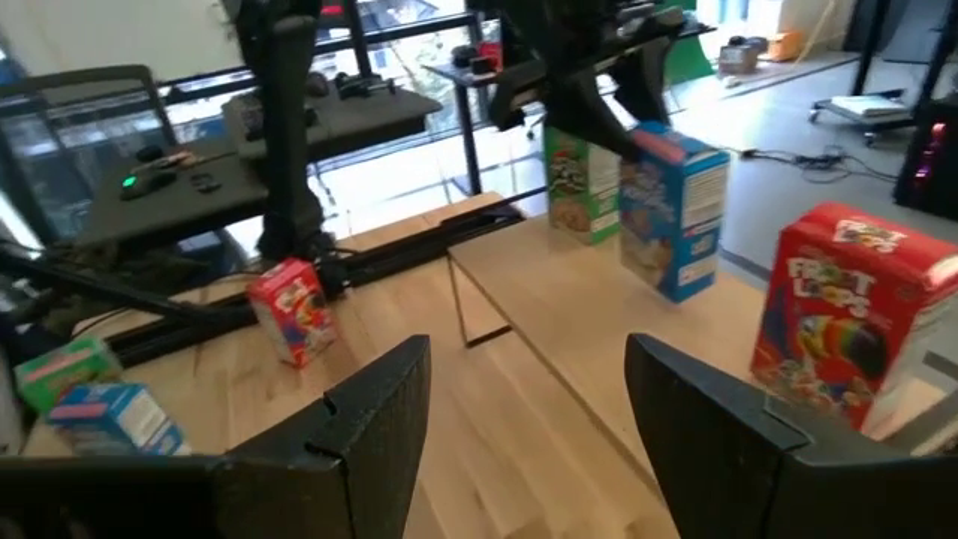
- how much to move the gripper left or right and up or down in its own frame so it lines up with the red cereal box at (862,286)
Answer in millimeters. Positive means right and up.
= +182, -39
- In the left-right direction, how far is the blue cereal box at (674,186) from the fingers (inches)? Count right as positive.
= +4.6
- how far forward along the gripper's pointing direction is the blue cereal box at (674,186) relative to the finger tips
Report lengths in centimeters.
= 24.1
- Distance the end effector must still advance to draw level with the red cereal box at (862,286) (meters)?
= 0.134
